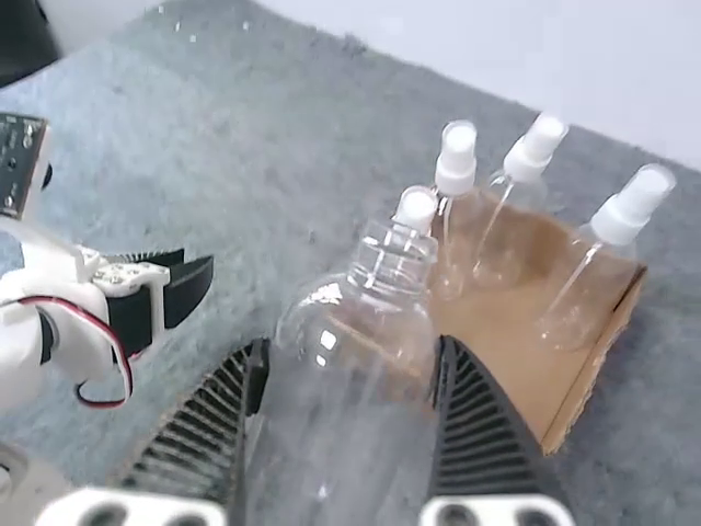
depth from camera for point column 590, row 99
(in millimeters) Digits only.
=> 473
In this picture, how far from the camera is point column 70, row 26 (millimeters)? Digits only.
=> 1102
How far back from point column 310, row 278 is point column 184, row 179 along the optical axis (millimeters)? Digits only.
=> 92
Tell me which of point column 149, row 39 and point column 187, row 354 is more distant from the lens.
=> point column 149, row 39
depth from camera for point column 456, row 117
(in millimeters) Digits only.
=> 541
